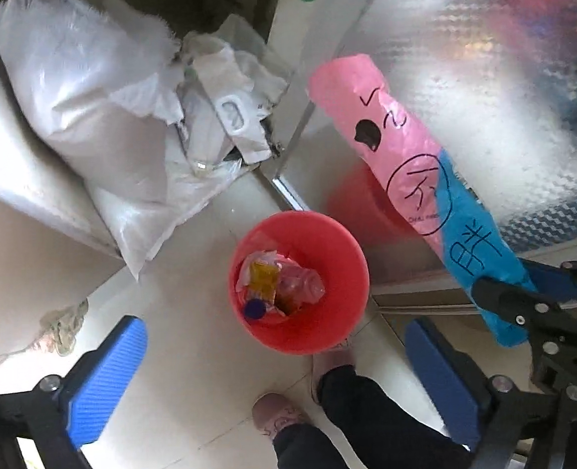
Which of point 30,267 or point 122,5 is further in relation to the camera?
point 30,267

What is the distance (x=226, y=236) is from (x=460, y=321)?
52.2 centimetres

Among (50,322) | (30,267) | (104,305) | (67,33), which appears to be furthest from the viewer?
(104,305)

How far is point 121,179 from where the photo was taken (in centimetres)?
41.1

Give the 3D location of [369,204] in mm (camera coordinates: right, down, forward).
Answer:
(125, -45, 454)

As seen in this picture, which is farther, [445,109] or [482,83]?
[445,109]

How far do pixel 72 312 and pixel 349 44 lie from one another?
72.5 cm

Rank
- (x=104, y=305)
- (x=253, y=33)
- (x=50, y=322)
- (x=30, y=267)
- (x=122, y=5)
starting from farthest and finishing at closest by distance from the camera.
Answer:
(x=104, y=305) > (x=50, y=322) > (x=253, y=33) > (x=30, y=267) > (x=122, y=5)

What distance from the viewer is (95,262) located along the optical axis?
0.452m

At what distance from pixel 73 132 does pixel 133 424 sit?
2.127 ft

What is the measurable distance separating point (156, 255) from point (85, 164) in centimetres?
34.3

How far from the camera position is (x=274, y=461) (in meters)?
0.603

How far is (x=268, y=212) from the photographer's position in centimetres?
73.1

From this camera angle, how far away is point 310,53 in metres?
0.316

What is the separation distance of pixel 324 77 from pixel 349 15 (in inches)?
6.75

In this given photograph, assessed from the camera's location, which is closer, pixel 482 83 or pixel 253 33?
pixel 482 83

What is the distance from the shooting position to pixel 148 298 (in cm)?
62.4

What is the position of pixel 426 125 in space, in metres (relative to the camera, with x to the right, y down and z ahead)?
(0.143, -0.110, 0.277)

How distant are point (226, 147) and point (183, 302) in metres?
0.352

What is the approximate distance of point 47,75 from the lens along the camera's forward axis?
0.190 m

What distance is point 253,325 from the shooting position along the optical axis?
19.83 inches

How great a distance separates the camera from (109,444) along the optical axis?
20.35 inches

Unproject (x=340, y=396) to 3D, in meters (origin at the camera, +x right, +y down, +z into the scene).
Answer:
(0.114, 0.341, 0.572)
